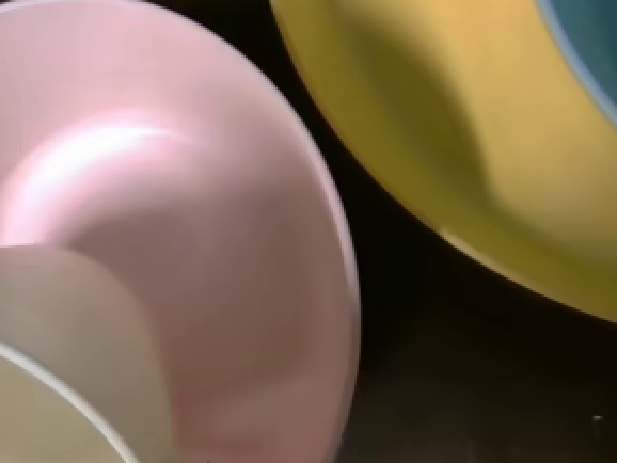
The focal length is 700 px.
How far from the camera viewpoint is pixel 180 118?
152 mm

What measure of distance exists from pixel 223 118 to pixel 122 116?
2.5 centimetres

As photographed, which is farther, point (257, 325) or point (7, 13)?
point (257, 325)

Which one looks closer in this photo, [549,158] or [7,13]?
[7,13]

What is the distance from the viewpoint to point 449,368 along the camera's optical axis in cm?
15.3

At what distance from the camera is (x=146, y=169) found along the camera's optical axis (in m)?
0.159

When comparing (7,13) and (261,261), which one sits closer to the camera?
(7,13)

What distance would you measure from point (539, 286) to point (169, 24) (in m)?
0.082

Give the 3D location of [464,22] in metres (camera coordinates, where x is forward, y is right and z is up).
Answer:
(0.152, 0.030, 0.042)

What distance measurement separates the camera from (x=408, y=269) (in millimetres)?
156

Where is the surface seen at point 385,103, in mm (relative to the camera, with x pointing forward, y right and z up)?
(151, 15, 26)

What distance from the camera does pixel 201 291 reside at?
0.518 feet

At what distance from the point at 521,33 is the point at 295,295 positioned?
6.8cm

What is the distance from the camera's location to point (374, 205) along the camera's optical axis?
0.158 m

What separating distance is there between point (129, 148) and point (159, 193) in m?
0.013

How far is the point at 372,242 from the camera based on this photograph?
15.8cm

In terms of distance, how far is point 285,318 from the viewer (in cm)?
15.1

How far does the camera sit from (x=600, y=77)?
139 mm

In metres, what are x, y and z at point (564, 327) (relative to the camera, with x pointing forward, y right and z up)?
(0.150, 0.050, -0.019)

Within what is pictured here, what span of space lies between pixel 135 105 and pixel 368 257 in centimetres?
6.1

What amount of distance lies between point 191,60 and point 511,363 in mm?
89
